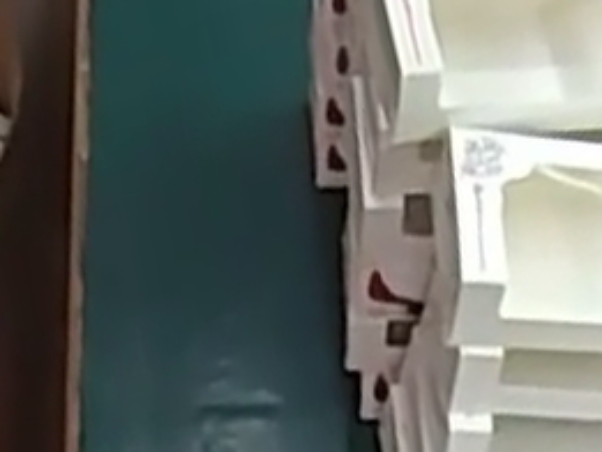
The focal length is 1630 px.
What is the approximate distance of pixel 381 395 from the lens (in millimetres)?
860

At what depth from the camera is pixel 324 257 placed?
1.01 metres

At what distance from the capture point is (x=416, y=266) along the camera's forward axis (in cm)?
80.5

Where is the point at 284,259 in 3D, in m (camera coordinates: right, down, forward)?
(-0.010, 0.021, 1.019)

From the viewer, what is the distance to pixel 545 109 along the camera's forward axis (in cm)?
73.7

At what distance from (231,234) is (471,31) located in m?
0.28

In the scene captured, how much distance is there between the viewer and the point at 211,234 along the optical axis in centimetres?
107.0

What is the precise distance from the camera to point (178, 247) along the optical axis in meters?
1.08

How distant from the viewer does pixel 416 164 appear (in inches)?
29.97

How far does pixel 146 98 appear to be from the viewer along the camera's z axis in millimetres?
1236

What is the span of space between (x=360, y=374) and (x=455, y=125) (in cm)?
18.8

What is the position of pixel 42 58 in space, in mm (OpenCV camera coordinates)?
(-262, -171, 1646)

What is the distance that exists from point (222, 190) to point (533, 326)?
0.44m

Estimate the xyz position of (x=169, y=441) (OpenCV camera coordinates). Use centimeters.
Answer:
(-7.0, 11.5, 86.4)

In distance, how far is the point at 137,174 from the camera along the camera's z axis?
3.911ft
